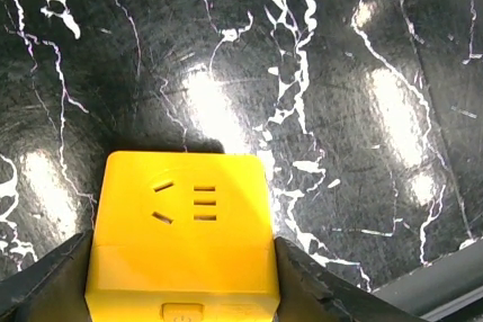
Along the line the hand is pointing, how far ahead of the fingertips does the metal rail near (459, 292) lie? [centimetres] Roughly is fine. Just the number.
3
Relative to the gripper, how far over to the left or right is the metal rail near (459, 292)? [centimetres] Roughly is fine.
15 to the right
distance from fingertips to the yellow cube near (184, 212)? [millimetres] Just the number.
13
